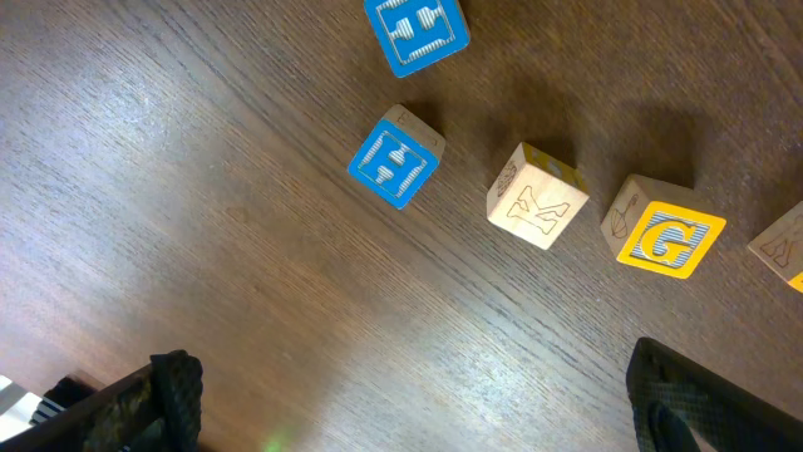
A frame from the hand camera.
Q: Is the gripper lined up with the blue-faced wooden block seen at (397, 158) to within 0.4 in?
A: No.
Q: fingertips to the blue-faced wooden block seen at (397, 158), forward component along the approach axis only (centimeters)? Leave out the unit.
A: 9.3
